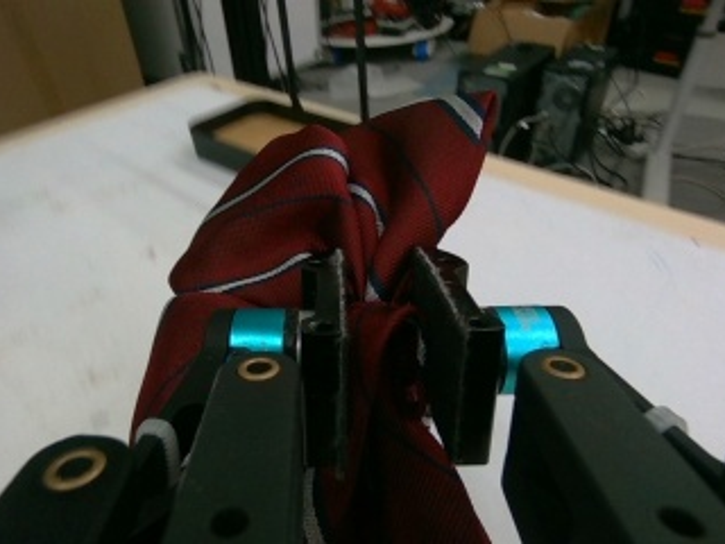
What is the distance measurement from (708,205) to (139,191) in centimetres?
172.8

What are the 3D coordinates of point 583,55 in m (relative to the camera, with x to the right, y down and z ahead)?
(0.729, -0.718, 1.678)

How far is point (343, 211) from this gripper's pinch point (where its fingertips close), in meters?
0.026

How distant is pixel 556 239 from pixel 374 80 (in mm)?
2421

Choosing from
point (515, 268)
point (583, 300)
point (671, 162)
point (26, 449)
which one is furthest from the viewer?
point (671, 162)

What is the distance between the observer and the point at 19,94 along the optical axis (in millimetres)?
1583

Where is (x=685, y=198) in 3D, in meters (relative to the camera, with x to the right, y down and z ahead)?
(1.021, -0.234, 1.629)

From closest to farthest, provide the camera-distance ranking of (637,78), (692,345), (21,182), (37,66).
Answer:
(692,345)
(21,182)
(37,66)
(637,78)

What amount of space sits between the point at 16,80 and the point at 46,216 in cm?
158.3

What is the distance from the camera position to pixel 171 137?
1.700 feet

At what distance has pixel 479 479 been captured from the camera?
21.9 centimetres

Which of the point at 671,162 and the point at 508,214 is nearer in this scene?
the point at 508,214

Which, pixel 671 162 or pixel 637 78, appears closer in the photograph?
pixel 671 162

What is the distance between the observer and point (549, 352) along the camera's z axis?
0.240 feet

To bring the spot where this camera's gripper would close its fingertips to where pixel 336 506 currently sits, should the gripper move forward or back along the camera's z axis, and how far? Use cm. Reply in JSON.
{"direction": "back", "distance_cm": 1.9}

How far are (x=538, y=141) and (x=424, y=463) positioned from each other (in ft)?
5.929

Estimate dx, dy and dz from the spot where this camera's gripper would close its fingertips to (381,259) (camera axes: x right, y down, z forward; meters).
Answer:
(0.004, -0.010, 0.015)

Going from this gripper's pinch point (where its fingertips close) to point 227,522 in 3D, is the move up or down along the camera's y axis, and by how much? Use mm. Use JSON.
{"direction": "down", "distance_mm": 18}

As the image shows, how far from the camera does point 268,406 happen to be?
60 millimetres

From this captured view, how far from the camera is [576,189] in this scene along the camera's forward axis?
1.357 feet

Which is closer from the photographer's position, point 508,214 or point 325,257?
point 325,257

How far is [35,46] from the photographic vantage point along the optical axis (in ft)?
5.127

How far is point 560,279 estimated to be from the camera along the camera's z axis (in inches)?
12.69

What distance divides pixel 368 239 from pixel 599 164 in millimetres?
1909

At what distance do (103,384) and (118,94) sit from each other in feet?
6.343

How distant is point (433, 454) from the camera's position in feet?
0.304

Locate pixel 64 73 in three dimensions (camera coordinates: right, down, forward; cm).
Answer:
(-105.9, -70.6, 166.8)
